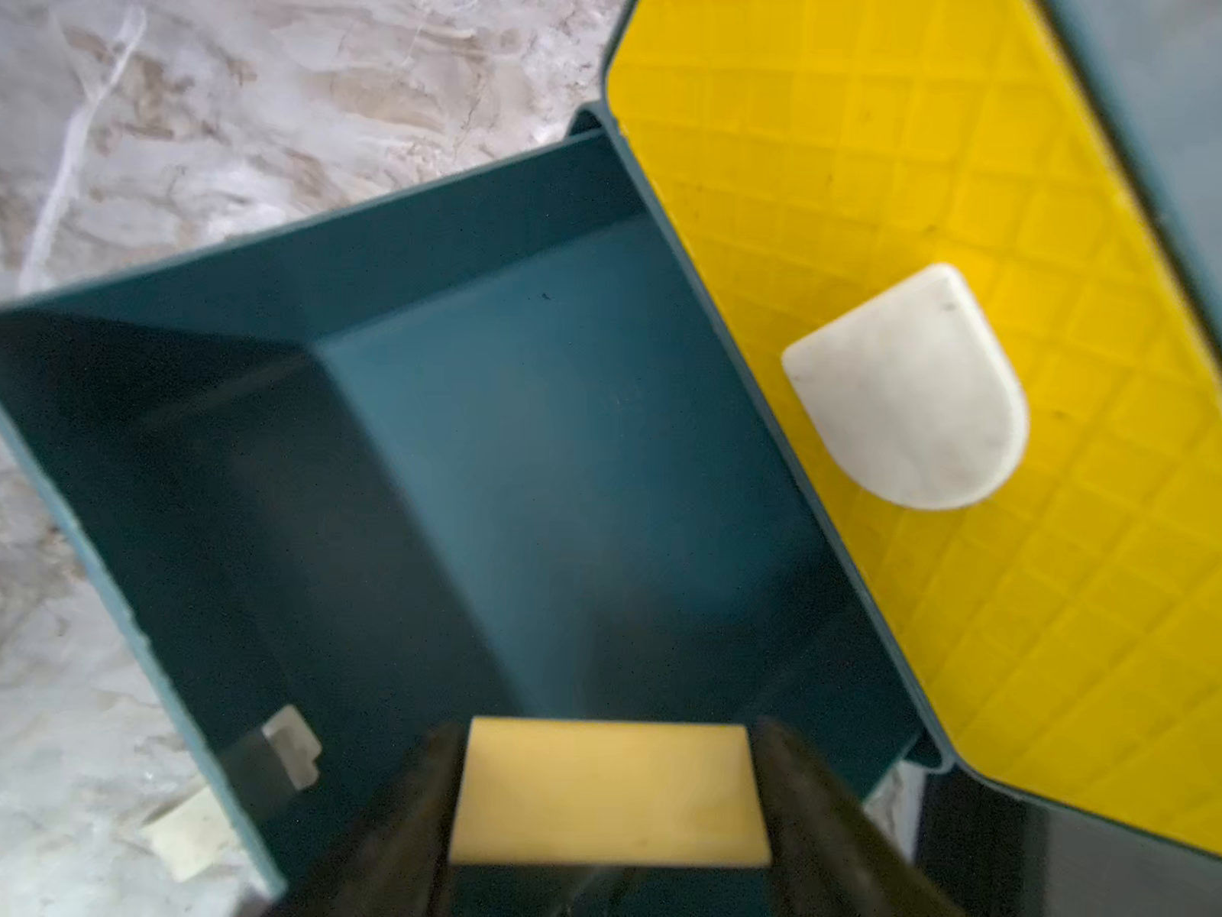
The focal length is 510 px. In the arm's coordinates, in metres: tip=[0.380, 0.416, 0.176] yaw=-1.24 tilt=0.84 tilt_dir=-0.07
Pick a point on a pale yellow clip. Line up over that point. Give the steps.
Pale yellow clip: pixel (608, 795)
Where the gripper would land: (614, 749)
Gap right in the picture ≈ -0.008 m
Gap up in the picture ≈ -0.002 m
Picture right, in the arm's axes = (cos(yaw), sin(yaw)) = (cos(-1.24), sin(-1.24)) = (0.325, -0.946)
Picture up, in the arm's axes = (-sin(yaw), cos(yaw)) = (0.946, 0.325)
Move = gap right × picture right + gap up × picture up = -0.008 × (0.325, -0.946) + (-0.002) × (0.946, 0.325) = (-0.004, 0.007) m
Goal = tip + move = (0.380, 0.416) + (-0.004, 0.007) = (0.376, 0.423) m
Length of the move = √((-0.004)² + 0.007²) = 0.008 m
Lined up before moving (within 0.02 m)? 0.008 < 0.02, so yes
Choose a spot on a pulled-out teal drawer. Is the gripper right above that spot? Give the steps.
Pulled-out teal drawer: pixel (492, 445)
Where the gripper would land: (614, 749)
Gap right in the picture ≈ -0.015 m
Gap up in the picture ≈ 0.073 m
Picture right, in the arm's axes = (cos(yaw), sin(yaw)) = (cos(-1.24), sin(-1.24)) = (0.325, -0.946)
Picture up, in the arm's axes = (-sin(yaw), cos(yaw)) = (0.946, 0.325)
Move = gap right × picture right + gap up × picture up = -0.015 × (0.325, -0.946) + 0.073 × (0.946, 0.325) = (0.064, 0.038) m
Goal = tip + move = (0.380, 0.416) + (0.064, 0.038) = (0.444, 0.454) m
Length of the move = √(0.064² + 0.038²) = 0.074 m
Lined up (within 0.02 m)? 0.074 ≥ 0.02, so no
